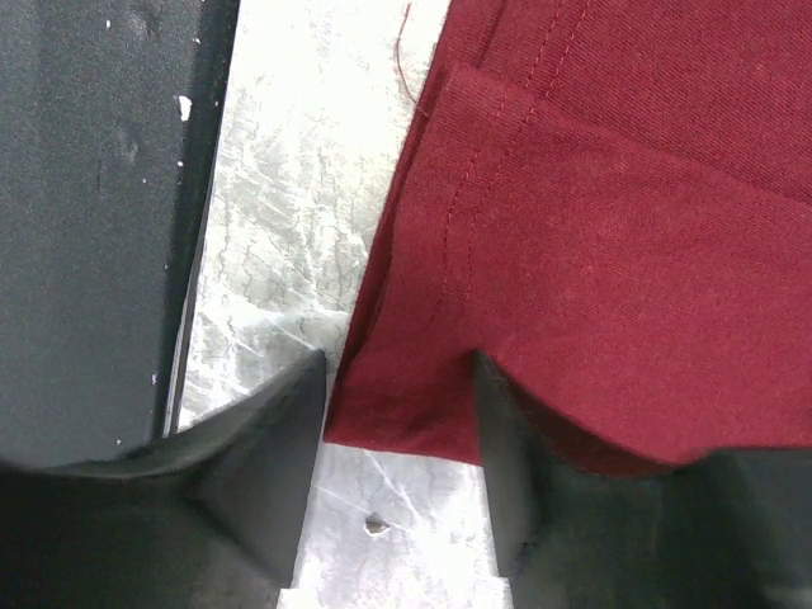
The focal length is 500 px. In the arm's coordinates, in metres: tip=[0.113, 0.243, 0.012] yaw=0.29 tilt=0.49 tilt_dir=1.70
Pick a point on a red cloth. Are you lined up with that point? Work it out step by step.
Red cloth: pixel (596, 222)
Spot straight below the gripper: (398, 362)
Error right in the picture ≈ 0.056 m
Error up in the picture ≈ 0.042 m
Picture right, in the arm's axes = (cos(yaw), sin(yaw)) = (cos(0.29), sin(0.29)) = (0.958, 0.286)
Picture up, in the arm's axes = (-sin(yaw), cos(yaw)) = (-0.286, 0.958)
Move = error right · picture right + error up · picture up = 0.056 · (0.958, 0.286) + 0.042 · (-0.286, 0.958) = (0.042, 0.056) m
New position = tip + move = (0.113, 0.243) + (0.042, 0.056) = (0.155, 0.299) m
Distance to move = √(0.042² + 0.056²) = 0.070 m
Lined up (within 0.02 m)? 0.070 ≥ 0.02, so no
